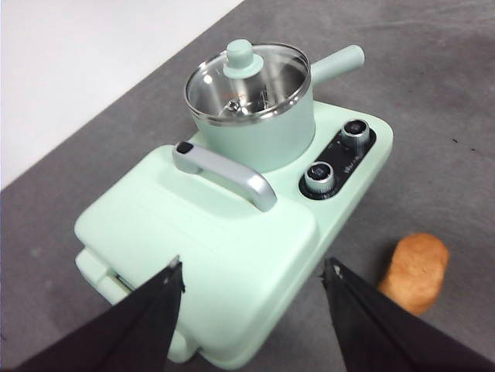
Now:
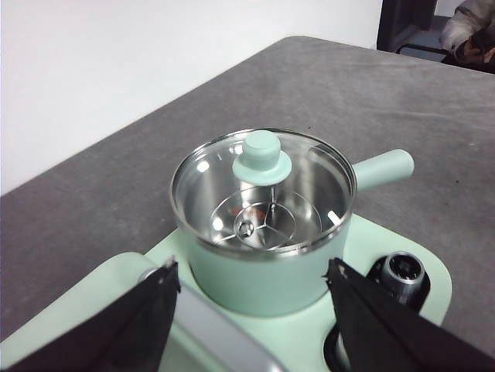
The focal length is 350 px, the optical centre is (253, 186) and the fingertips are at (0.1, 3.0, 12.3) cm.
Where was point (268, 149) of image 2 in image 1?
[243, 50]
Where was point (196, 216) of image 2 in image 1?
[207, 113]
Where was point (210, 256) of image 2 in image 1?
[218, 131]
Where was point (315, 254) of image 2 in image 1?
[283, 117]
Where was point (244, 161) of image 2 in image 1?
[230, 64]
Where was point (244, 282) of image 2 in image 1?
[242, 145]
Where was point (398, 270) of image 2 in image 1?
[350, 130]
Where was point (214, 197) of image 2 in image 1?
[220, 102]
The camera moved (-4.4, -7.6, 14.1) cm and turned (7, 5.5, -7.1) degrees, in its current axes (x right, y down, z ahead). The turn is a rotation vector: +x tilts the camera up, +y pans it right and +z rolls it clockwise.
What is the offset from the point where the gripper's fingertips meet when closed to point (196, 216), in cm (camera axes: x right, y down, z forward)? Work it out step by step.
Match in image 1: (207, 113)
Lens distortion: small
Corrected for the turn = (207, 113) rotated by (-7, -5.5, 7.1) degrees = (180, 149)
Parallax in y = 149 - 216 = -67 px
Pixels from centre = 149 - 186 = -37 px
Depth = (focal length × move down - pixels from centre × move ahead) / parallax = (350 × (-7.6) - (-37) × 14.1) / (-67) = (-2660 - (-521.7)) / (-67) = -2138.3 / (-67) = 31.9 cm
Right of the camera = (x - centre x) × depth / focal length = (196 - 253) × 31.9 / 350 = -5.2 cm
Down from the camera = (y - centre y) × depth / focal length = (216 - 186) × 31.9 / 350 = 2.7 cm
From the fingertips = (right, down, depth) - fingertips = (-5.2, 2.7, 31.9) - (0.1, 3.0, 12.3) = (-5.3, -0.3, 19.6) cm
Is that point where the fingertips would close? no
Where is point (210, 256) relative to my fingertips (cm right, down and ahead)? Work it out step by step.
Match in image 1: (218, 131)
Lens distortion: small
Corrected for the turn = (218, 131) rotated by (-7, -5.5, 7.1) degrees = (189, 168)
Parallax in y = 168 - 256 = -88 px
Pixels from centre = 168 - 186 = -18 px
Depth = (focal length × move down - pixels from centre × move ahead) / parallax = (350 × (-7.6) - (-18) × 14.1) / (-88) = (-2660 - (-253.8)) / (-88) = -2406.2 / (-88) = 27.3 cm
Right of the camera = (x - centre x) × depth / focal length = (210 - 253) × 27.3 / 350 = -3.4 cm
Down from the camera = (y - centre y) × depth / focal length = (256 - 186) × 27.3 / 350 = 5.5 cm
From the fingertips = (right, down, depth) - fingertips = (-3.4, 5.5, 27.3) - (0.1, 3.0, 12.3) = (-3.5, 2.5, 15.0) cm
Is that point where the fingertips would close? no
